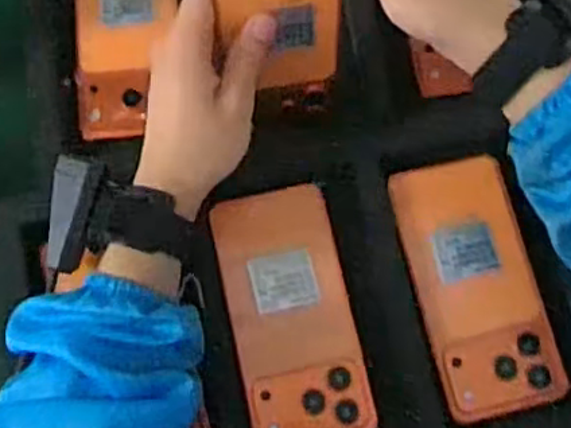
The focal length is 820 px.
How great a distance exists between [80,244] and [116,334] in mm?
80

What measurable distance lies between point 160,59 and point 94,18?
5.98 inches

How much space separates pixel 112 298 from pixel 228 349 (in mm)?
96

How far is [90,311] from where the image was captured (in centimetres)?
43.7

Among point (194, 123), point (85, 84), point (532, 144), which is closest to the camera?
point (532, 144)

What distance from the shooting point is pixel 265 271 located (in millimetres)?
519

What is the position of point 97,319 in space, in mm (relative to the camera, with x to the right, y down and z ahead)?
(-100, 56, 433)

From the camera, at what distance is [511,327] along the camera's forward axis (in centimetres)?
50.6

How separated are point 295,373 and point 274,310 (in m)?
0.04

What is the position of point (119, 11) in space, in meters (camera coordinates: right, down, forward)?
(-0.124, -0.151, 0.611)

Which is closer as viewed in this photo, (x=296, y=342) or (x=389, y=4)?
(x=389, y=4)

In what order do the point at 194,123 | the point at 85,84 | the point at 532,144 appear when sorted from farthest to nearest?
the point at 85,84 > the point at 194,123 > the point at 532,144

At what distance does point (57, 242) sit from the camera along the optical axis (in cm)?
48.4

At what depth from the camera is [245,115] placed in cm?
48.0

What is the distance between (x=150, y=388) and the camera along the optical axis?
1.397ft

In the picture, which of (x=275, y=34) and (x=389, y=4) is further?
(x=275, y=34)

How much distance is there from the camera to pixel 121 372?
1.387 feet

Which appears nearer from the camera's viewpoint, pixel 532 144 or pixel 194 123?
pixel 532 144

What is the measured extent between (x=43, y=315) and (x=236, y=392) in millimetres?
132

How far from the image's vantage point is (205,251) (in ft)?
1.70

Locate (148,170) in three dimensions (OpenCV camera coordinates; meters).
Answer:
(-0.079, -0.025, 0.474)

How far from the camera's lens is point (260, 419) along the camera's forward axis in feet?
1.61

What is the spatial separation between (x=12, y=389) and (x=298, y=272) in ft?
0.60
